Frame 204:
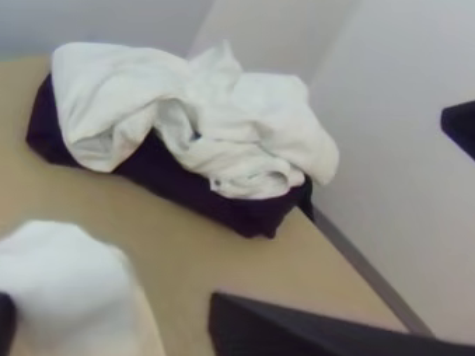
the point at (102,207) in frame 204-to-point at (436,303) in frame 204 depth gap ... 1.41 m
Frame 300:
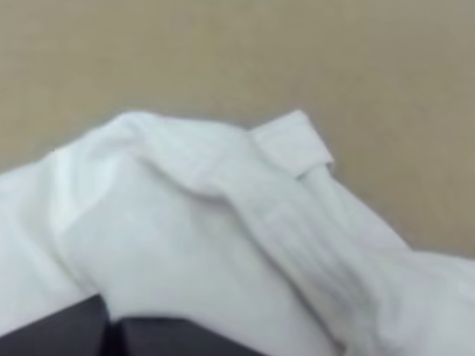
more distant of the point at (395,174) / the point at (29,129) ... the point at (395,174)
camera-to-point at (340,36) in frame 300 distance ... 0.32 m
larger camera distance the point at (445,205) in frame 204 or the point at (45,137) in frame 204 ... the point at (445,205) in frame 204
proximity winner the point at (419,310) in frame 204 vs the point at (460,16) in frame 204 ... the point at (460,16) in frame 204
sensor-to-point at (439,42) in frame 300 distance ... 0.34 m
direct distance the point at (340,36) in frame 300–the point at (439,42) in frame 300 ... 0.09 m
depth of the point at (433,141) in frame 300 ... 0.30 m
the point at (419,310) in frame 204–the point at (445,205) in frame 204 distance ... 0.48 m
